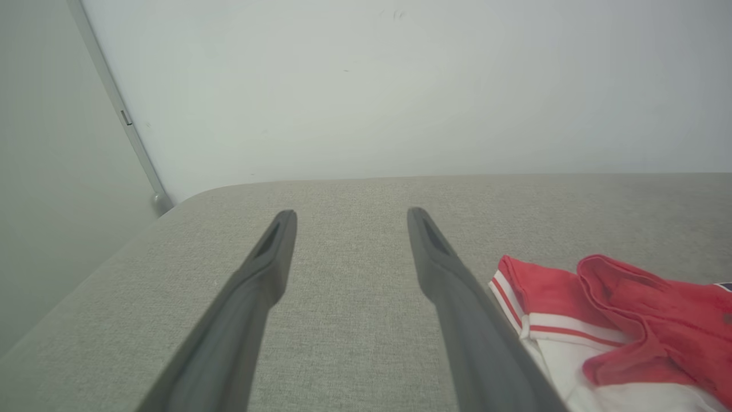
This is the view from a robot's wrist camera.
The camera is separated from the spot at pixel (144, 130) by 714 mm.
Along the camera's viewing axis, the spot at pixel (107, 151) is 643 mm out.
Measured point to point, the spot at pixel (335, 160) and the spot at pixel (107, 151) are 548 mm apart.
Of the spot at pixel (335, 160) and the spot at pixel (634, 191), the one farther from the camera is the spot at pixel (335, 160).
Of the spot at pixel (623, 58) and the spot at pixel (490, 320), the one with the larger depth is the spot at pixel (623, 58).
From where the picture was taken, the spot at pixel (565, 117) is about 579 mm away.
